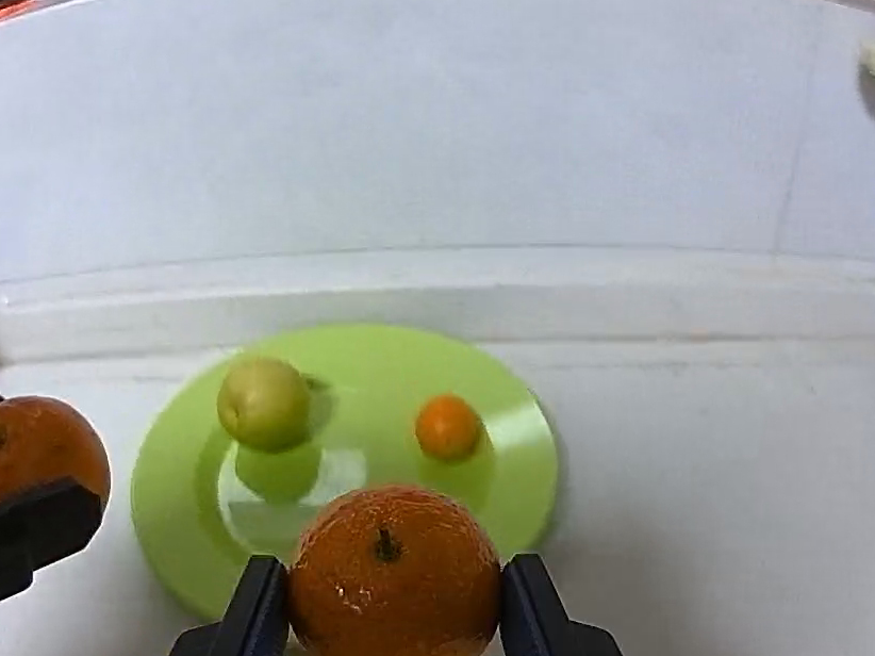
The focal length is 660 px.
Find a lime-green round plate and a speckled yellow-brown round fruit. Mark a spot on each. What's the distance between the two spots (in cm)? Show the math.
Lime-green round plate: pixel (210, 501), depth ≈ 33.1 cm
Speckled yellow-brown round fruit: pixel (393, 577), depth ≈ 10.8 cm
Gap across the image ≈ 9.8 cm
Depth gap = 33.1 - 10.8 = 22.3 cm
Distance = √(gap across the image² + depth gap²) = √(9.8² + 22.3²) = 24.4 cm
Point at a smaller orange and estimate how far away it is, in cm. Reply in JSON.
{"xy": [26, 443], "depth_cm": 13.6}
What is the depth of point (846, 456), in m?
0.34
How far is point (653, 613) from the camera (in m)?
0.27
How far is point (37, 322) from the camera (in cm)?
43.3
